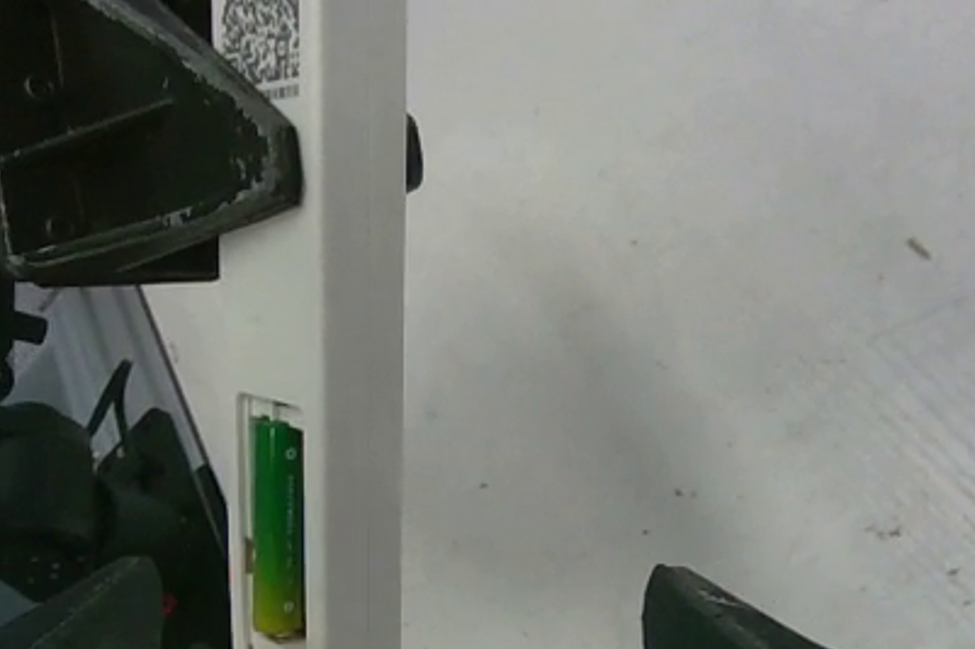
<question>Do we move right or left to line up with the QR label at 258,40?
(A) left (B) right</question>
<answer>A</answer>
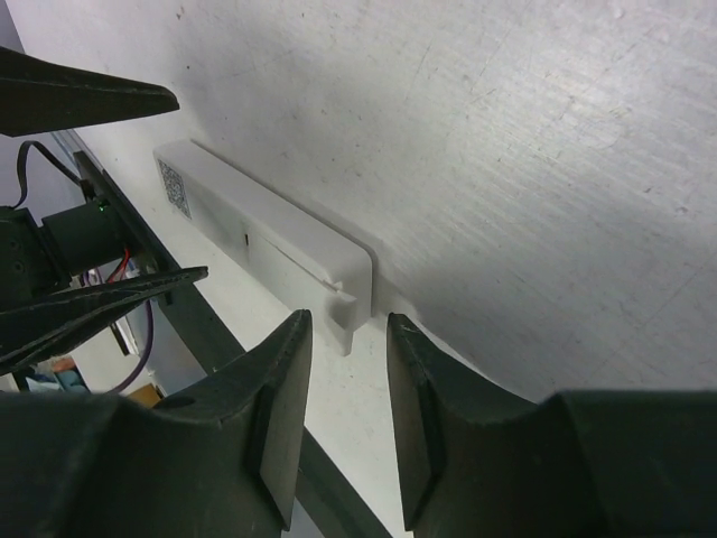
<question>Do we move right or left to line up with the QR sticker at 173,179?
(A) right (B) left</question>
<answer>B</answer>
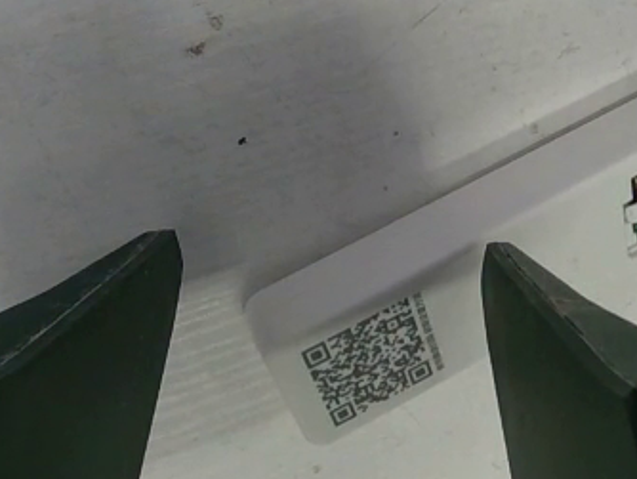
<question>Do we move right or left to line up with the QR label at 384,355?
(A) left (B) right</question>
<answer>B</answer>
